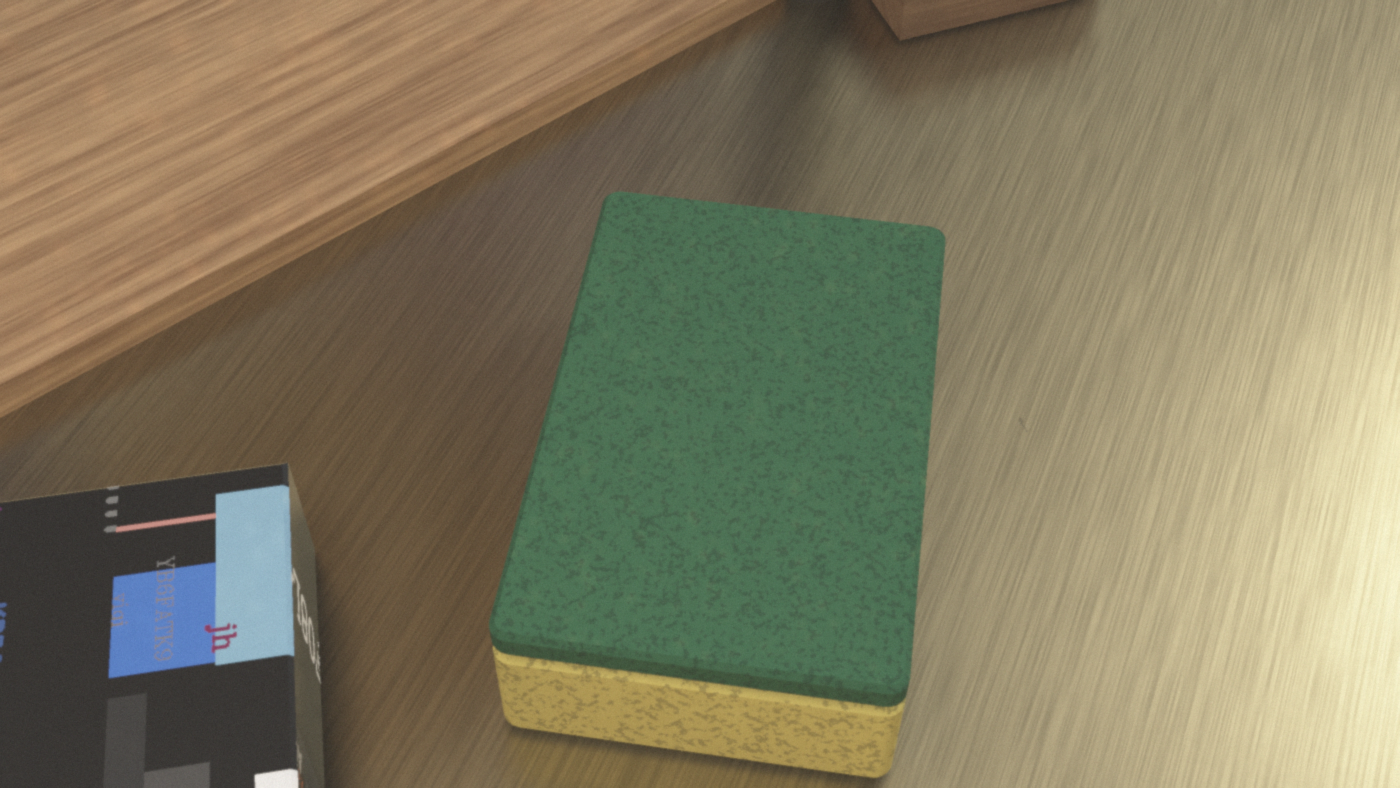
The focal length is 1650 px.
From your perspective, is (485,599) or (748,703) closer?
(748,703)

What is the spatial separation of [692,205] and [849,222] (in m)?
0.030

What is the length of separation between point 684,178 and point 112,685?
16.8cm

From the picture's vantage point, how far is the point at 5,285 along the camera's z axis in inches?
12.92

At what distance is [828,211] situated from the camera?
355 millimetres

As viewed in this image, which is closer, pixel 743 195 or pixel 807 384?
pixel 807 384

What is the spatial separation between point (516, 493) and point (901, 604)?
0.084m

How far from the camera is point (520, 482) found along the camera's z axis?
30.8 centimetres

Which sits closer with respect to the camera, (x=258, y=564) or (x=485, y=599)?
(x=258, y=564)

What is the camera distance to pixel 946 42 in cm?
39.1

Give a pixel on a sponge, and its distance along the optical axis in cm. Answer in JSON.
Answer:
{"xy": [729, 488], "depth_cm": 27.0}

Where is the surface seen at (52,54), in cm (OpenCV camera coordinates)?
(-14.7, -7.7, 37.3)

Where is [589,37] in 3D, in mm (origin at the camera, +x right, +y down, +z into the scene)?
(-25, -82, 379)

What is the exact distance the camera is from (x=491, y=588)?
0.963 ft

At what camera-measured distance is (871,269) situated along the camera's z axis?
0.989ft

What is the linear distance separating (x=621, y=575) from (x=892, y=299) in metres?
0.076

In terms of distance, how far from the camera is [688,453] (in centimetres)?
27.4

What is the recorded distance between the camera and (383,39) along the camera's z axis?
0.378 m
